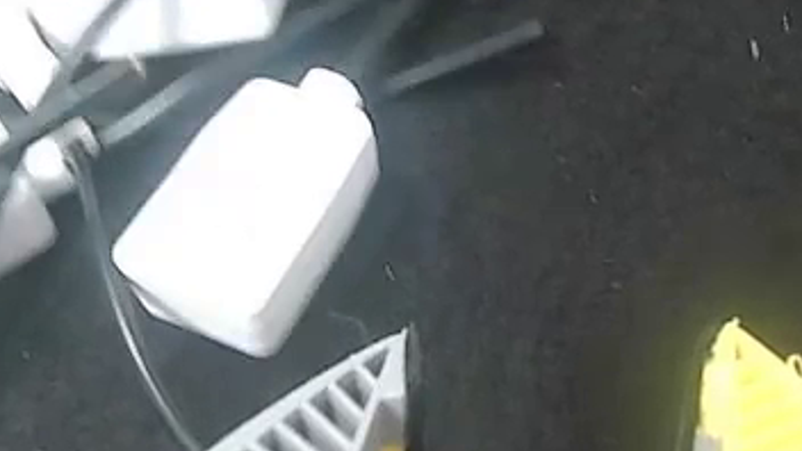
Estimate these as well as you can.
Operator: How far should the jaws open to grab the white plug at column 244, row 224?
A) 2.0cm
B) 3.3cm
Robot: B
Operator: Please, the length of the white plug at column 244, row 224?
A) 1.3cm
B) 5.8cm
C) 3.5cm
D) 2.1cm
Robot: B
